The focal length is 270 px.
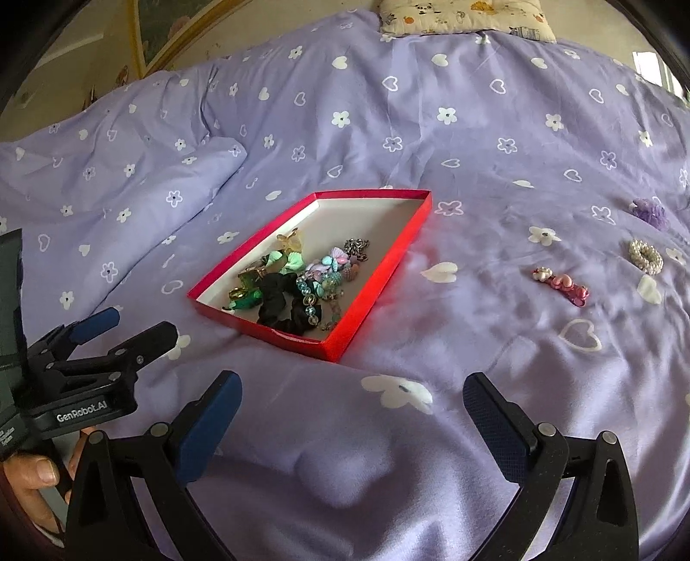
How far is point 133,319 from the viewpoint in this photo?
29.7 cm

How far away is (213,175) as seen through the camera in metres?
0.608

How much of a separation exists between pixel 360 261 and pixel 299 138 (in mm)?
475

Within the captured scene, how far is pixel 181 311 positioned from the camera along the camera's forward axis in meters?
0.288

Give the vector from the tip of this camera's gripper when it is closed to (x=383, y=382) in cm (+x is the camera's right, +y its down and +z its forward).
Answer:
(1.7, 1.0, 0.8)

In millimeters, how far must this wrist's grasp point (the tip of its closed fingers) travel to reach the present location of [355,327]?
72

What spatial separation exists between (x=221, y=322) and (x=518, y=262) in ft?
1.012

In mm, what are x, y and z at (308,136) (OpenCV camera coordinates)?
(-101, -389, 558)

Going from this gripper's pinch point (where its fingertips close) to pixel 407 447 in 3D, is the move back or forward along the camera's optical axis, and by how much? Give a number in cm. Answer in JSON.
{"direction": "back", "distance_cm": 3.2}

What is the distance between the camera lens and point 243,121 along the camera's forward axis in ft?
2.058

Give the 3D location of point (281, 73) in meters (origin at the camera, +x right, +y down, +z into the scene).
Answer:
(-0.179, -0.582, 0.496)

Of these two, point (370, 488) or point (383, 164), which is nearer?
point (370, 488)

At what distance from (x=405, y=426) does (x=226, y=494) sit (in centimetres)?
11.2

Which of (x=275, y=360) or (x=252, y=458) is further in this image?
(x=275, y=360)

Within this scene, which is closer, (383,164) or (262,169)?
(383,164)

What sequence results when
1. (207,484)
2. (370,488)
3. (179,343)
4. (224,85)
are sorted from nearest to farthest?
(370,488), (207,484), (179,343), (224,85)

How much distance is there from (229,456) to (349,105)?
2.133 ft

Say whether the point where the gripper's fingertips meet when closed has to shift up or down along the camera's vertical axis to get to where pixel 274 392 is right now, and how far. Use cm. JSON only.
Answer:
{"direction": "down", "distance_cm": 2.0}

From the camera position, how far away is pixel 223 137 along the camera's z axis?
69.3cm

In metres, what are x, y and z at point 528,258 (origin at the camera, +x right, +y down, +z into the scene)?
(0.179, -0.038, 0.223)

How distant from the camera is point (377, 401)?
0.408 feet

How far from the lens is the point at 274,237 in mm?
382

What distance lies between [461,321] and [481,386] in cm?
9.8

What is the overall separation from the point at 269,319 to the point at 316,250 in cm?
13.8

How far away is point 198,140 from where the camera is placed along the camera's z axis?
0.704 metres

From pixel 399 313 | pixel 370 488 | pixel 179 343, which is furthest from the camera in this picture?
pixel 179 343

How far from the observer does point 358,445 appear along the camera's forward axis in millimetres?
104
